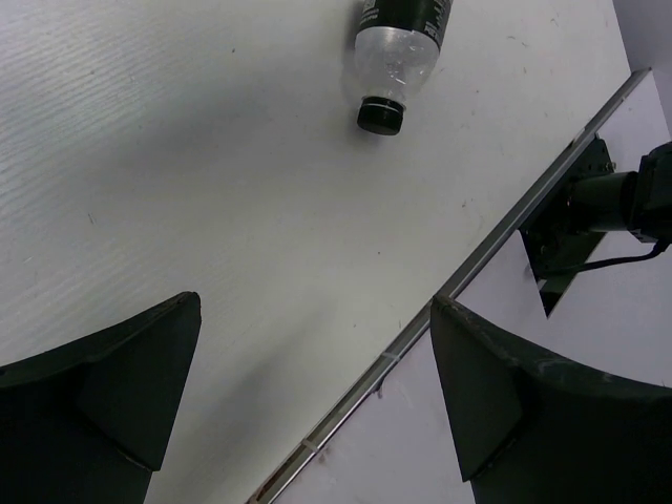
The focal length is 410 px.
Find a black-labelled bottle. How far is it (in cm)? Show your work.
Location: (400, 37)
Opposite edges: (355, 52), (430, 71)
Span in the image = √((430 − 355)² + (71 − 52)²) = 77 px
Real span ≈ 5.4 cm
Depth = focal length × real span / span in the image = 410 × 5.4 / 77 = 28.8 cm
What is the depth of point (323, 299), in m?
0.302
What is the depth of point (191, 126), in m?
0.246
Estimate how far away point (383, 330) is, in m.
0.333
